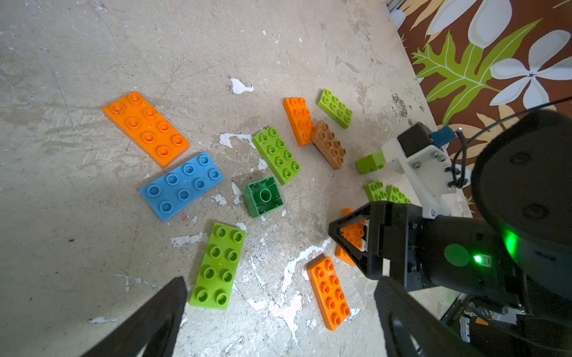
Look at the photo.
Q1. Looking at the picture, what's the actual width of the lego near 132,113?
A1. Measured across, the lego near 132,113 comes to 32mm.

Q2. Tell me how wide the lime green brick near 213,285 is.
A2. The estimated width of the lime green brick near 213,285 is 31mm.

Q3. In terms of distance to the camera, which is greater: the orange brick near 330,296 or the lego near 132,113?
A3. In this photo, of the orange brick near 330,296 and the lego near 132,113, the more distant one is the orange brick.

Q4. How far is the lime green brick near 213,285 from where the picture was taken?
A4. In camera coordinates, the lime green brick near 213,285 has a depth of 169mm.

